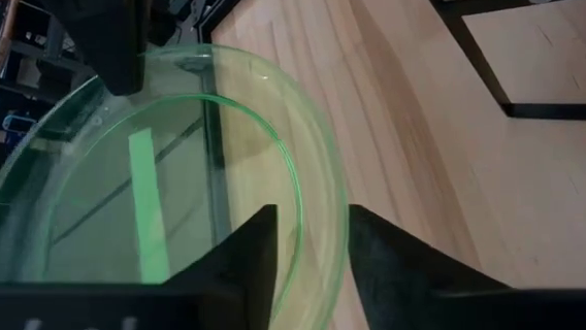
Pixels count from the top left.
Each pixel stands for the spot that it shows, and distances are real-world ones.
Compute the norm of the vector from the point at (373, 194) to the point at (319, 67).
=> 17 cm
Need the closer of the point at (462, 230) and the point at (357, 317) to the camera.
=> the point at (462, 230)
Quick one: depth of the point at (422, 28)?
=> 31 cm
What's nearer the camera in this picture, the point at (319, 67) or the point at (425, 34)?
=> the point at (425, 34)
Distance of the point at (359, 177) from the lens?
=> 32 cm
